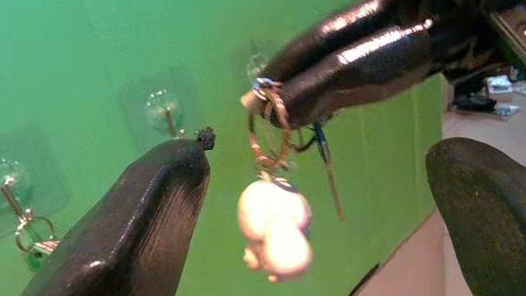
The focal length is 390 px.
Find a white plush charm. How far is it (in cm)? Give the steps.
Position in the image: (275, 214)
Opposite edges: (272, 177), (277, 280)
Span in the image = sqrt((277 - 272)**2 + (280 - 177)**2) = 103 px
Actual span ~ 3.6 cm
Depth = focal length * actual span / span in the image = 390 * 3.6 / 103 = 13.6 cm
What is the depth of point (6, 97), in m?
0.21
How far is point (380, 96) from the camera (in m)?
0.14
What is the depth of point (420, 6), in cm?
14.7
